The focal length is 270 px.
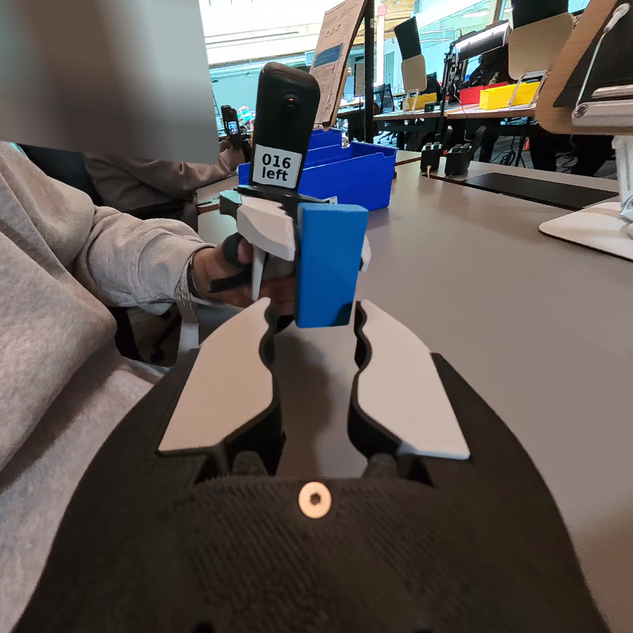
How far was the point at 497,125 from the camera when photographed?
1.728 m

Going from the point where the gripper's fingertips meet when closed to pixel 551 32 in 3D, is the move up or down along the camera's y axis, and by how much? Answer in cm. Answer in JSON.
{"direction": "up", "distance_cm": 142.1}

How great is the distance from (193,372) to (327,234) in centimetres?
7.7

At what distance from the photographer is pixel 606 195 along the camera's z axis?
0.446 meters

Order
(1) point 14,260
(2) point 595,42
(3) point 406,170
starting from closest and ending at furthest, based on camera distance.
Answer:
(1) point 14,260
(2) point 595,42
(3) point 406,170

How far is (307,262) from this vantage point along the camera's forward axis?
12.2 cm

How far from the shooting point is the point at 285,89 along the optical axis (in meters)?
0.191

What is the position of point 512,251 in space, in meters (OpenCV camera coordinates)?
(0.259, -0.086, 0.351)

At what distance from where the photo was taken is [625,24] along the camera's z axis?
0.265 m

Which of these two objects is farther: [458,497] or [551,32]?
[551,32]

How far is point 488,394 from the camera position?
0.656 feet

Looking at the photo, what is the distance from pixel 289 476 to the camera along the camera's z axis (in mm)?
175

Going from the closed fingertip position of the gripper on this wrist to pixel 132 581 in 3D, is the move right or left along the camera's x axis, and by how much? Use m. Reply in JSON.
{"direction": "left", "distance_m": 0.028}

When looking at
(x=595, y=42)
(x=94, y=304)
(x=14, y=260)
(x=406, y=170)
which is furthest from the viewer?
(x=406, y=170)

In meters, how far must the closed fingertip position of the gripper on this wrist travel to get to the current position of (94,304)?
0.236

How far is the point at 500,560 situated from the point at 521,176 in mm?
764

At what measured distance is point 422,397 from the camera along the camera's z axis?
0.253 feet

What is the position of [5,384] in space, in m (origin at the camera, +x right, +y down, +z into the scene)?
(-0.174, 0.038, 0.148)

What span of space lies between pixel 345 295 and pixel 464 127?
2442 millimetres

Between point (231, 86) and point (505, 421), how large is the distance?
22.032 feet

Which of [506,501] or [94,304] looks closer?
[506,501]

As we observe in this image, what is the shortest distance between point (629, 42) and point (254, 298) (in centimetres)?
44.5

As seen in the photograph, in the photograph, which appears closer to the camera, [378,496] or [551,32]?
[378,496]

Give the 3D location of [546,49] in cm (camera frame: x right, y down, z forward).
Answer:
(120.6, -139.9, 139.3)

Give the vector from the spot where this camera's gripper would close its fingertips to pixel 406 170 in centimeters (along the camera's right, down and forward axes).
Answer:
(26.1, -41.8, 62.6)

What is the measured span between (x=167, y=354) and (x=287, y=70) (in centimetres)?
144.4

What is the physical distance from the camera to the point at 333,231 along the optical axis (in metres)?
0.117
